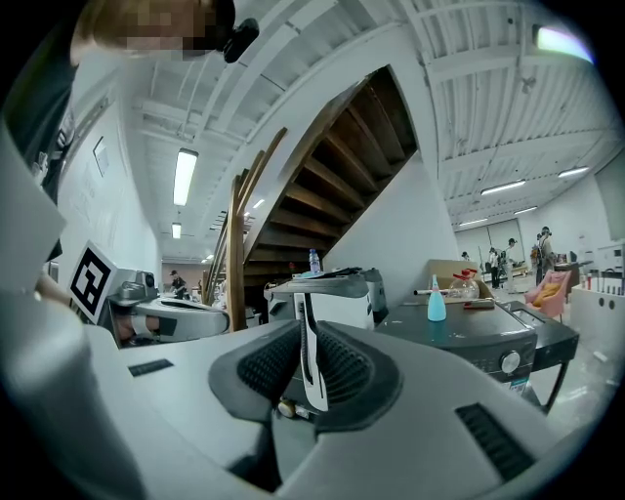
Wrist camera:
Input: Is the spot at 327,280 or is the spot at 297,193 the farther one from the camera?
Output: the spot at 297,193
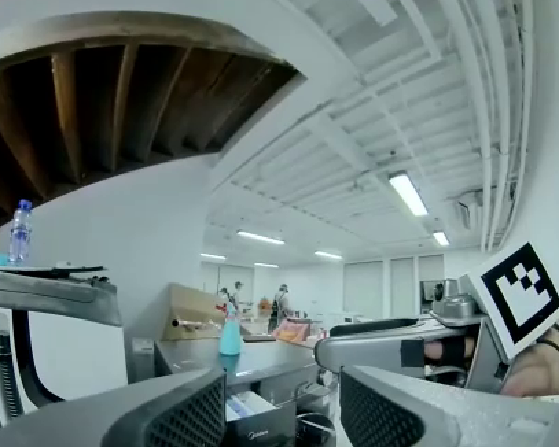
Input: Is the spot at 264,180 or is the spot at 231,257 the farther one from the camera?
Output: the spot at 231,257
